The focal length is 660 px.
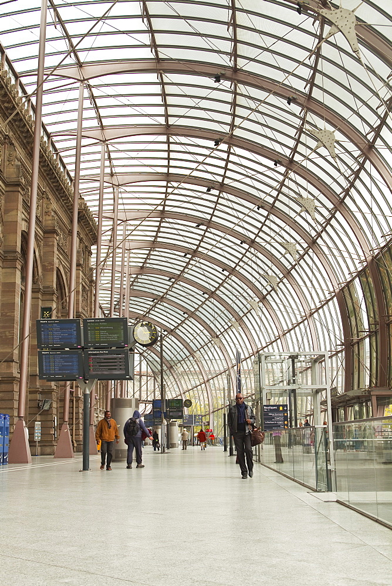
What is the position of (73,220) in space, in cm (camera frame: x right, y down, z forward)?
(-580, -345, 3128)

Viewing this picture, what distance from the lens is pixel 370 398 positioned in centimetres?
3516

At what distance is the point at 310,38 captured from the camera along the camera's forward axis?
95.6ft

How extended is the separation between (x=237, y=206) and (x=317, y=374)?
35198mm

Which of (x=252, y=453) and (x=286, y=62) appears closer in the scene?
(x=252, y=453)

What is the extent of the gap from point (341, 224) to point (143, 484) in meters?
30.9

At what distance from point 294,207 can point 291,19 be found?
1866 centimetres

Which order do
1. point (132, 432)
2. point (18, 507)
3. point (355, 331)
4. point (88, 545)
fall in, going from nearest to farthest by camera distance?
point (88, 545), point (18, 507), point (132, 432), point (355, 331)

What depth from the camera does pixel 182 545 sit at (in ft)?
19.0

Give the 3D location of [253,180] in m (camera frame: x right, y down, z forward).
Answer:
(4.11, -7.99, 47.09)

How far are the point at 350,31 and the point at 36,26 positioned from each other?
16769mm

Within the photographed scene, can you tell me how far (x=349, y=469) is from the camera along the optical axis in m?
9.01

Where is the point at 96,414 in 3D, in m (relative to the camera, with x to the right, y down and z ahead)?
(-9.41, 11.47, 62.69)

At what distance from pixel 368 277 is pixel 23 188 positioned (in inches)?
783

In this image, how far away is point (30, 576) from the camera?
4445 millimetres

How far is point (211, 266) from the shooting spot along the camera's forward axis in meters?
67.9

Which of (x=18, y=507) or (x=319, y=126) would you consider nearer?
(x=18, y=507)

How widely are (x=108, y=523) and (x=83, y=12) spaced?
28307 millimetres

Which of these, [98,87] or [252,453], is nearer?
[252,453]

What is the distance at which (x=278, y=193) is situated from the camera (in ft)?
153

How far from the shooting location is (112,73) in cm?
3441

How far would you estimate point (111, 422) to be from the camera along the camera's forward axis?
19.2 m

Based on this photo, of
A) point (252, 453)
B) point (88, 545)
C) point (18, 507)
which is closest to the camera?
point (88, 545)
